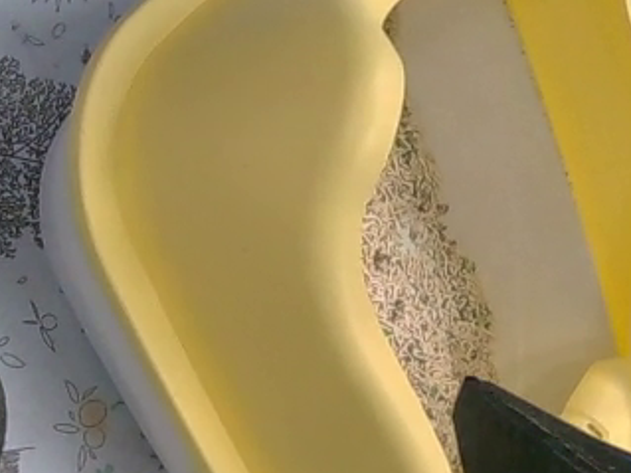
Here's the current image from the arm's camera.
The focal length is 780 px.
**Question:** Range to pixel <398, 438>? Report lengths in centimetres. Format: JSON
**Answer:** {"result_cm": 21.4}

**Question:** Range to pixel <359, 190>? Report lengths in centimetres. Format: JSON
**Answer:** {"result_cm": 19.4}

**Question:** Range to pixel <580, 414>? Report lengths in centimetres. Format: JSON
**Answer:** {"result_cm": 43.1}

